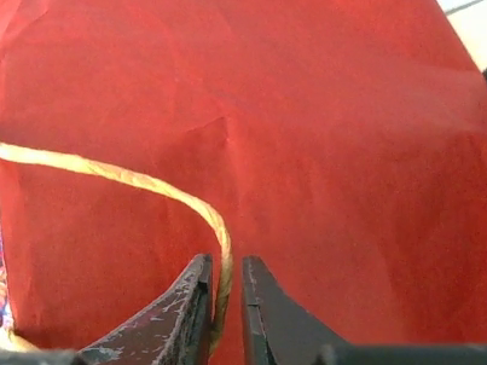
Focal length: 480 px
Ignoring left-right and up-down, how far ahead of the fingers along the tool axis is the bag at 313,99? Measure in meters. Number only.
0.107
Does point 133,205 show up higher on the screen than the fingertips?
yes
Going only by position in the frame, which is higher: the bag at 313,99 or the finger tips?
the bag at 313,99
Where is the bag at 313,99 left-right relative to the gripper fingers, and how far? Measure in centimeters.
4.1 to the right
